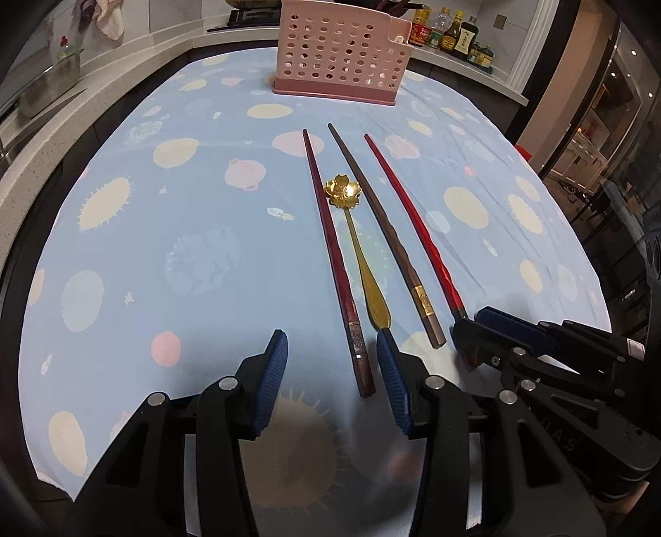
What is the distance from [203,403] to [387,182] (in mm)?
203

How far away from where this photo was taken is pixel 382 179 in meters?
0.21

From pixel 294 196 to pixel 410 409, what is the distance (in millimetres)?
157

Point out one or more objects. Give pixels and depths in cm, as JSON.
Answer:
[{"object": "brown chopstick", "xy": [387, 229], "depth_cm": 17.5}, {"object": "dark red chopstick", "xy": [331, 248], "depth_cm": 16.0}, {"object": "table", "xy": [124, 248], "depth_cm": 13.5}, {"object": "pink basket", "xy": [341, 54], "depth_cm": 24.2}, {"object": "gold spoon", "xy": [355, 244], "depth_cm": 16.5}]

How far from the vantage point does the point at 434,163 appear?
0.24 m

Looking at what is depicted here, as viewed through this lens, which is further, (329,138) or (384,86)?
(384,86)

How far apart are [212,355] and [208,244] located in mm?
71

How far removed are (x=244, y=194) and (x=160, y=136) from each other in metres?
0.15

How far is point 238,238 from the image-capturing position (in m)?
0.15

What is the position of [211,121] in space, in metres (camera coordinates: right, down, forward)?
(-0.133, -0.163, 0.226)

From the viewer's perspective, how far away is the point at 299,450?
0.318 feet

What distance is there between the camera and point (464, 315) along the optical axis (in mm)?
147

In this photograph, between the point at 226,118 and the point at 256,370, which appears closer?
the point at 256,370

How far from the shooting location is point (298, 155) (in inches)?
8.14

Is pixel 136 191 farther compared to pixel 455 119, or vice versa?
pixel 455 119

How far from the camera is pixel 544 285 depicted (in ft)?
0.59

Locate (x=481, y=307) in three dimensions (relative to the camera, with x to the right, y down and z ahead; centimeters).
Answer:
(10.6, 2.8, 15.5)

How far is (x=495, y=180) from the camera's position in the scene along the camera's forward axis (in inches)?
10.10
